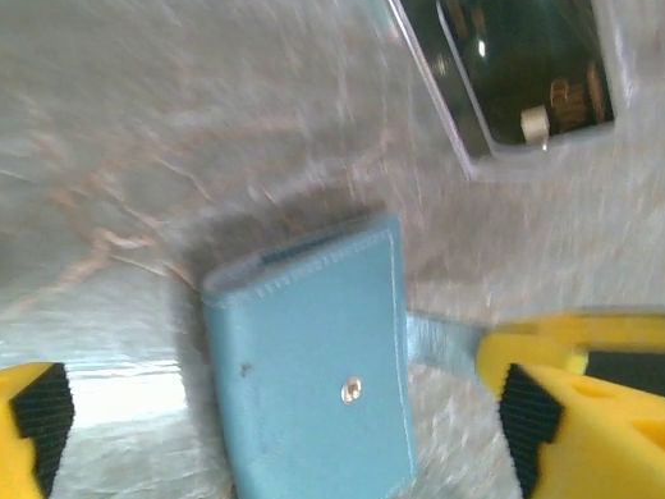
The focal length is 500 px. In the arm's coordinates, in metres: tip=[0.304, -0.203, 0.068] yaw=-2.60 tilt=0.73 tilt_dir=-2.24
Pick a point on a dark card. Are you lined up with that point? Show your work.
Dark card: pixel (530, 47)
Going straight down, the gripper lands at: (151, 296)
Offset right in the image ~ 0.130 m
Offset up in the image ~ 0.068 m
Image right, in the arm's axes = (cos(yaw), sin(yaw)) = (cos(-2.60), sin(-2.60)) = (-0.857, -0.516)
Image up, in the arm's axes = (-sin(yaw), cos(yaw)) = (0.516, -0.857)
Move = offset right * image right + offset up * image up = 0.130 * (-0.857, -0.516) + 0.068 * (0.516, -0.857) = (-0.076, -0.125) m
New position = tip + move = (0.304, -0.203) + (-0.076, -0.125) = (0.228, -0.328) m
Length of the move = sqrt((-0.076)**2 + (-0.125)**2) = 0.146 m
Lined up (within 0.02 m)? 0.146 >= 0.02, so no
